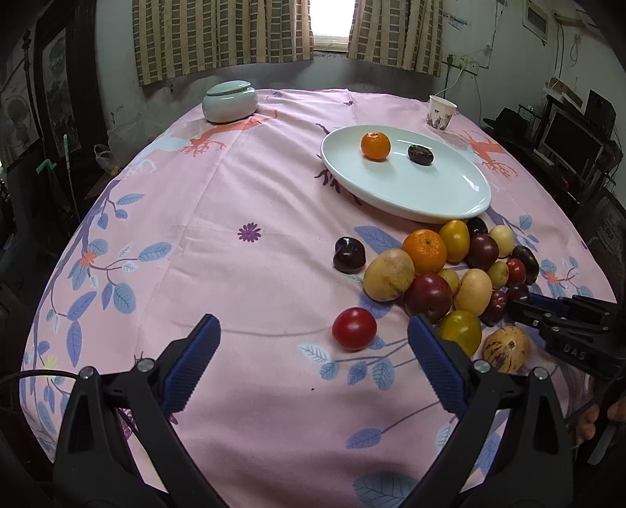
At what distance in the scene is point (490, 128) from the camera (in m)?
1.02

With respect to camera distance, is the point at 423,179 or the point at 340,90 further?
the point at 340,90

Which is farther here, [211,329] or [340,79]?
[340,79]

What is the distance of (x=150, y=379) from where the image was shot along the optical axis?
0.06 m

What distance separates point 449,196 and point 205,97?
0.55m

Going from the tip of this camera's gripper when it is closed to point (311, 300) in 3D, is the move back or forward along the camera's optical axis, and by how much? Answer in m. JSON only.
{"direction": "forward", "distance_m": 0.064}

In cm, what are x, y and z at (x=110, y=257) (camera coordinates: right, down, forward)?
(-24.1, 1.1, 21.1)

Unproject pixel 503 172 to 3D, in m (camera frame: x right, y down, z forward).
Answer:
(0.395, -0.156, 0.363)

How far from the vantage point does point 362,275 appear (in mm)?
212

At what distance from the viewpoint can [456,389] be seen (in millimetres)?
61

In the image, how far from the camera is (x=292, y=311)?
188 millimetres

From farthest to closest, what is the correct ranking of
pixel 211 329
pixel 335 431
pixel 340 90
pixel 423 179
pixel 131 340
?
pixel 340 90
pixel 423 179
pixel 131 340
pixel 335 431
pixel 211 329

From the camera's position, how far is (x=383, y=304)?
7.50 inches

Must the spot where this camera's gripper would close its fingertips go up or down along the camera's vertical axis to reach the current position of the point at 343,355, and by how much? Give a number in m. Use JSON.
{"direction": "down", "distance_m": 0.045}

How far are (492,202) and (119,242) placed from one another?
0.54 m

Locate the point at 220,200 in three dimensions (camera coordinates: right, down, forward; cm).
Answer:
(-11.5, -5.9, 28.0)

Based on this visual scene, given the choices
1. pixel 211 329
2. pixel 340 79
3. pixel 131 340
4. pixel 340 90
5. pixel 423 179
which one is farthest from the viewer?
pixel 340 79

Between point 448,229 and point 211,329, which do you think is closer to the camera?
point 211,329

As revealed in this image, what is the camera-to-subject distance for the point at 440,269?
200mm

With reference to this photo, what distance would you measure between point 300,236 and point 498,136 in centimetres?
143.5

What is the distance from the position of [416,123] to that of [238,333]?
1.947ft

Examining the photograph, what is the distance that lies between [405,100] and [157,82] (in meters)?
1.25

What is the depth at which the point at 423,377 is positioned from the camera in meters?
0.15

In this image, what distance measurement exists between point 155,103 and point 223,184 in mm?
1241

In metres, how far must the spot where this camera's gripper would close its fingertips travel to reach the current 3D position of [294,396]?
0.07

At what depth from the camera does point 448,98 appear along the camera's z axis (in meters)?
0.98

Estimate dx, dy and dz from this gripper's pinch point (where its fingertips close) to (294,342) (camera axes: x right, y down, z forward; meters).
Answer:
(-0.014, 0.036, 0.041)
